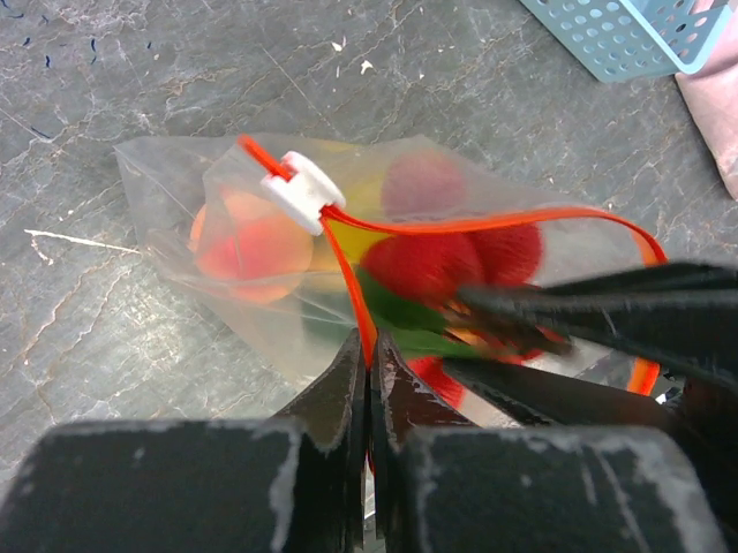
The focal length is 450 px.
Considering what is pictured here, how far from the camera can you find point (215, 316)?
0.33 meters

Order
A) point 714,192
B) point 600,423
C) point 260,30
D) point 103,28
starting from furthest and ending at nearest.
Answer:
point 714,192
point 260,30
point 103,28
point 600,423

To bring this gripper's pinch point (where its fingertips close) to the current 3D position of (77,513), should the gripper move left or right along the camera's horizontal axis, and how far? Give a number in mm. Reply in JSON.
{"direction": "left", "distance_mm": 17}

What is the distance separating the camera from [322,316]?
355mm

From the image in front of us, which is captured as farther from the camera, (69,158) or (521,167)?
(521,167)

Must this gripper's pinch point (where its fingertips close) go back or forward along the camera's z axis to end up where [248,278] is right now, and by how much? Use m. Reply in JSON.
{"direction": "forward", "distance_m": 0.182}

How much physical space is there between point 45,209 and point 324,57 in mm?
211

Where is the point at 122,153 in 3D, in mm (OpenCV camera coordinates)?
(-165, -79, 290)

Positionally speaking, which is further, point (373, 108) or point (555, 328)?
point (373, 108)

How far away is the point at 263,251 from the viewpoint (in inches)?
12.95

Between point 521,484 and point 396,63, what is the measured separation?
35.9 cm

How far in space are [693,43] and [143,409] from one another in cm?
50.1

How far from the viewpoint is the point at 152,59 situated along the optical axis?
11.28 inches

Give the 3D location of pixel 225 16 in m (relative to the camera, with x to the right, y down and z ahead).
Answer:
(-0.100, -0.173, 0.297)

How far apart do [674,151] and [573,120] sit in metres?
0.14

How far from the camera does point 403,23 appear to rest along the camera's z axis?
13.34 inches

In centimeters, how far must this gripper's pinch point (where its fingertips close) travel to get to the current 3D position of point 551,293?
6.1

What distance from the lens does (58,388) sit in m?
0.30

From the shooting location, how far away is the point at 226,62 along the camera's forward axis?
0.30 metres

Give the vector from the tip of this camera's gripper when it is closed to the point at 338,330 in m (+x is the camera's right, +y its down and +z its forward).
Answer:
(-0.028, 0.024, 0.211)

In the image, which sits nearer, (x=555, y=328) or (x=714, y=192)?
(x=555, y=328)

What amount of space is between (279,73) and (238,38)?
0.03m

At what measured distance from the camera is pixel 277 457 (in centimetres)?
3.2

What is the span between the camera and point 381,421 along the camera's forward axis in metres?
0.08

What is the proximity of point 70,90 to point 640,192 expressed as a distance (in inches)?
19.38

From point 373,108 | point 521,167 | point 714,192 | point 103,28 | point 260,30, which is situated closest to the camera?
point 103,28

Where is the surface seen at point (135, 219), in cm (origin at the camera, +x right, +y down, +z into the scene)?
(-16.1, -3.8, 30.0)
